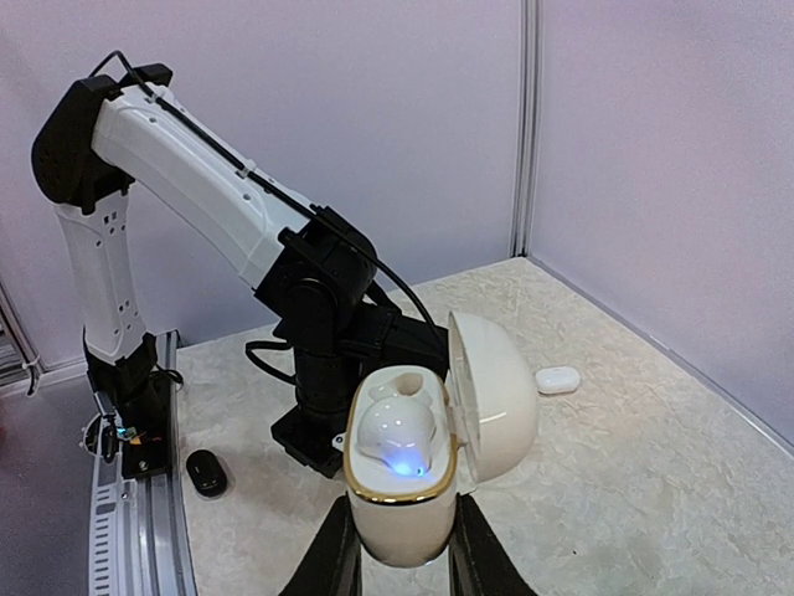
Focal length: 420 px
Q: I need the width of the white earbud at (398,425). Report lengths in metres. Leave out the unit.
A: 0.014
